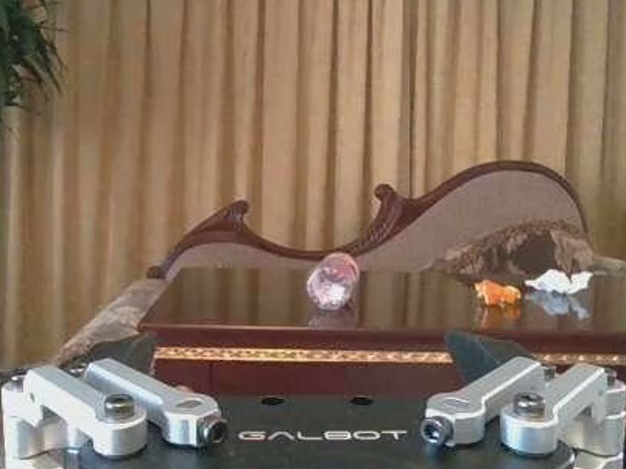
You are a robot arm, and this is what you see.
The distance from pixel column 586, row 27 to the bottle near column 332, row 281 is 275 cm.
The bottle near column 332, row 281 is at a depth of 83 cm.
From the viewpoint of this photo, pixel column 139, row 151 is 280 cm away.
